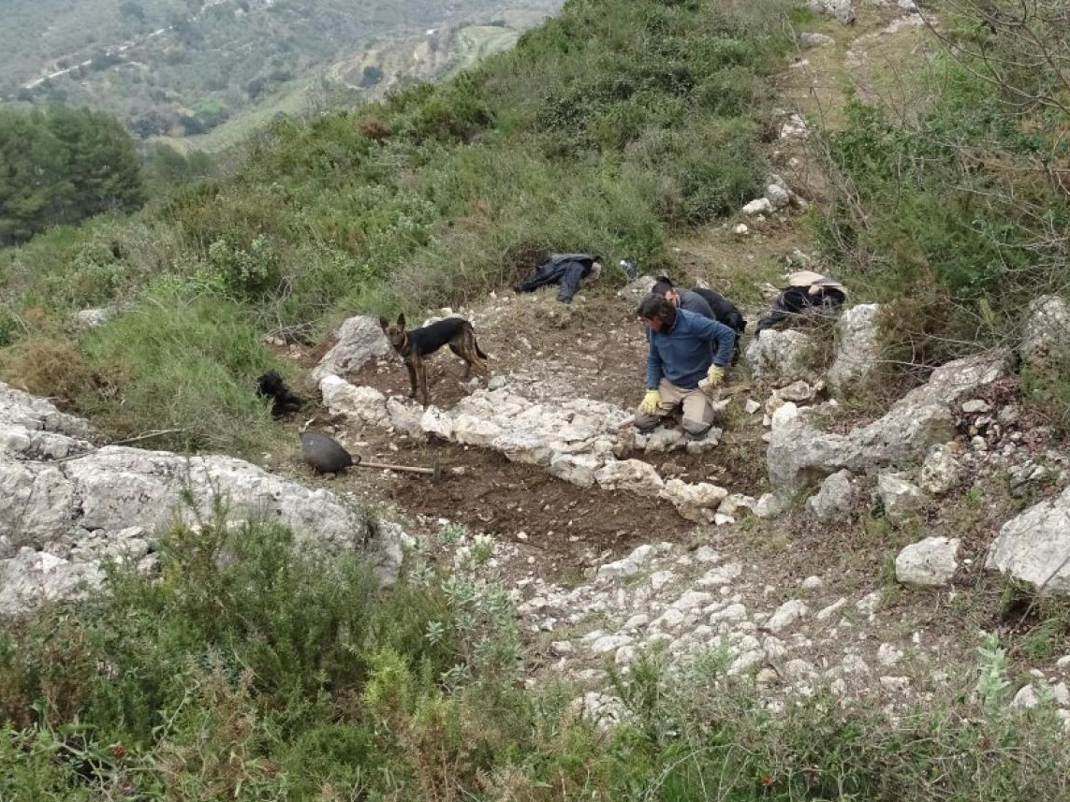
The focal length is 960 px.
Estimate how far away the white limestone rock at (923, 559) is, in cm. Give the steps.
Endpoints: (894, 562), (959, 562)
Real span ≈ 26.1 cm
Span in the image = 959 − 894 = 65 px
Distance = focal length × real span / span in the image = 960 × 26.1 / 65 = 385.5 cm
